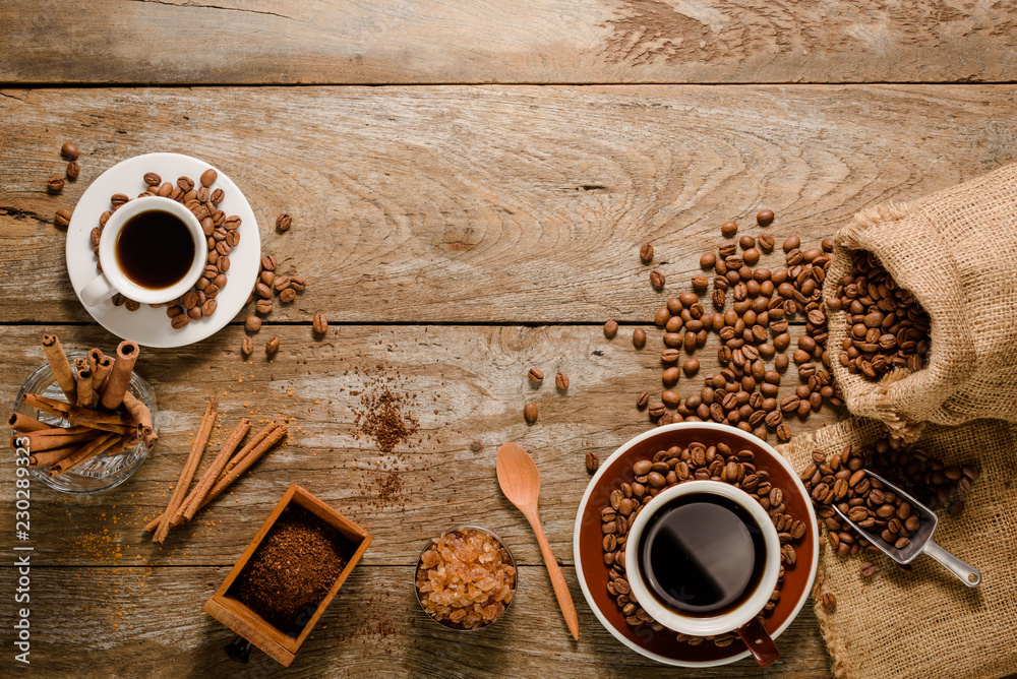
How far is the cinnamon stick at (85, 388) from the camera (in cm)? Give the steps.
Opposite edges: (85, 367), (84, 408)
Actual span across the view: about 2.5 cm
Span in pixels = sqrt((85 - 84)^2 + (408 - 367)^2) = 41 px
Focal length: about 1330 px
Depth = focal length * actual span / span in pixels = 1330 * 2.5 / 41 = 81.1 cm
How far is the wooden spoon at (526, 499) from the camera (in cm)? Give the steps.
Opposite edges: (522, 447), (572, 634)
Actual span across the view: about 12.8 cm
Span in pixels = sqrt((572 - 522)^2 + (634 - 447)^2) = 194 px
Depth = focal length * actual span / span in pixels = 1330 * 12.8 / 194 = 87.8 cm
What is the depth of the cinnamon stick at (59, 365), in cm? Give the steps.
Opposite edges: (45, 334), (76, 402)
Actual span across the view: about 4.6 cm
Span in pixels = sqrt((76 - 45)^2 + (402 - 334)^2) = 75 px
Depth = focal length * actual span / span in pixels = 1330 * 4.6 / 75 = 81.6 cm
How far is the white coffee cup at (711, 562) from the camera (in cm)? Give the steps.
Opposite edges: (667, 489), (768, 664)
Actual span across the view: about 12.6 cm
Span in pixels = sqrt((768 - 667)^2 + (664 - 489)^2) = 202 px
Depth = focal length * actual span / span in pixels = 1330 * 12.6 / 202 = 83.0 cm
